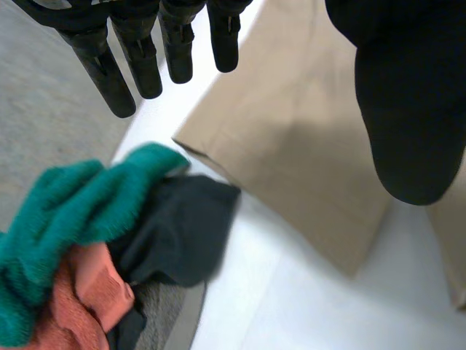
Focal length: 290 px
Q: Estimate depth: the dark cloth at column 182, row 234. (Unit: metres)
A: 0.241
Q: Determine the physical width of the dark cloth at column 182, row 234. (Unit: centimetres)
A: 8.6
